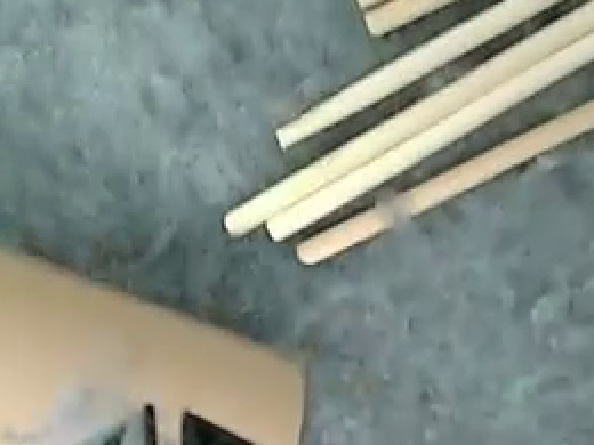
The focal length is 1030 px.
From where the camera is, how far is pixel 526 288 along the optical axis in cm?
23.1

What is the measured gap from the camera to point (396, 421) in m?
0.237

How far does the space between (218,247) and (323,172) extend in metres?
0.030

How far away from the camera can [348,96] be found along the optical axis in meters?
0.225

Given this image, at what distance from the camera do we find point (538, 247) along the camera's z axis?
9.05 inches

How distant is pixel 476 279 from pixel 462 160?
0.027 meters

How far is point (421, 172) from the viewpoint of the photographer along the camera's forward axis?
22.9cm

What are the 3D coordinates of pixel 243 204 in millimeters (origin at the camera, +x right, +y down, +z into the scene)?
(-12, -4, 232)

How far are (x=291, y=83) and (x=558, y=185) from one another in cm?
6.2

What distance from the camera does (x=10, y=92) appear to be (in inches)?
9.14

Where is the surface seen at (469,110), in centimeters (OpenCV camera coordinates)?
(3.6, -2.3, 22.1)

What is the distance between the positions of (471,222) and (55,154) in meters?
0.094

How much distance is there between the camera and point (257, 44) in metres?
0.228

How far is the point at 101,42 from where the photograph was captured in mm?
230

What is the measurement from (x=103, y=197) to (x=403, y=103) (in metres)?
0.070

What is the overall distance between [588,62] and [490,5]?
0.024 metres

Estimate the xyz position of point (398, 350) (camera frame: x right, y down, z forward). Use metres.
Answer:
(0.023, 0.029, 0.234)

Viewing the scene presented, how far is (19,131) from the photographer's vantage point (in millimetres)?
233
